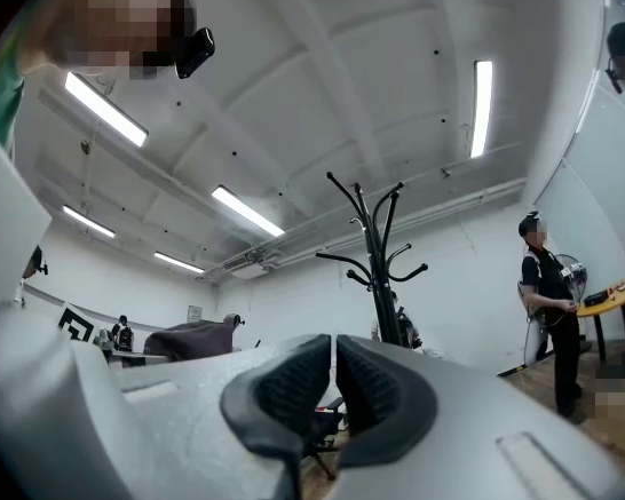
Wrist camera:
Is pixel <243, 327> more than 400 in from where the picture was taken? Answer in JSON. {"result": false}
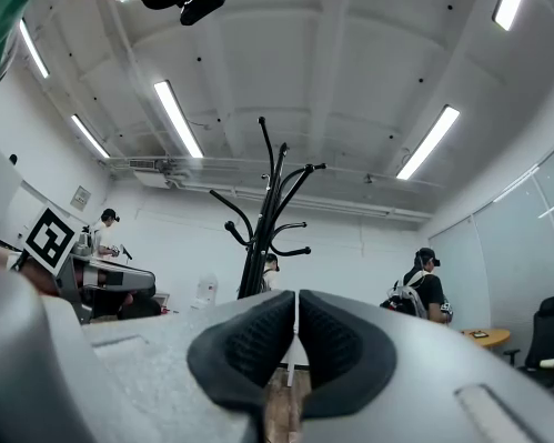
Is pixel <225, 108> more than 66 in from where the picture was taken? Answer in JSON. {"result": true}
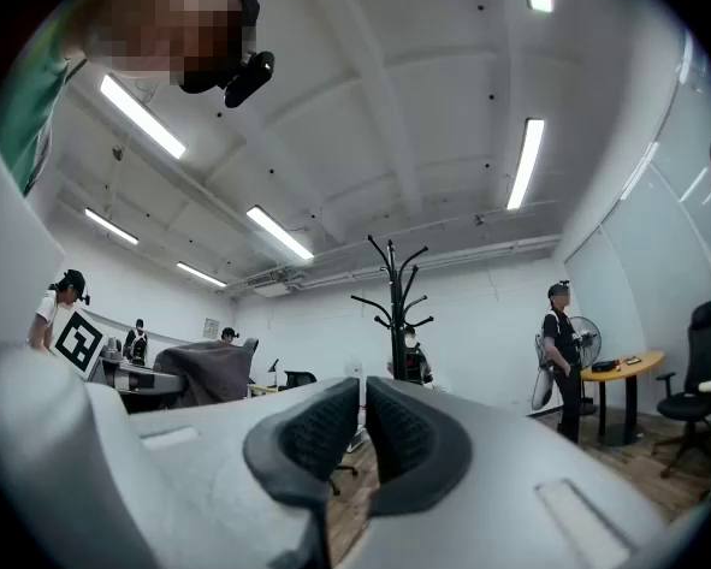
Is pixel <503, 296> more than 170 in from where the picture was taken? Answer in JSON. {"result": false}
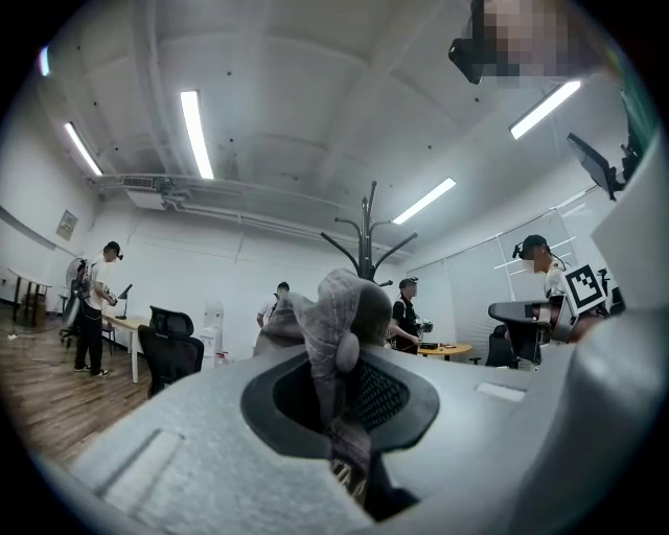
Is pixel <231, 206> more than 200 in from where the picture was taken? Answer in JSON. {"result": false}
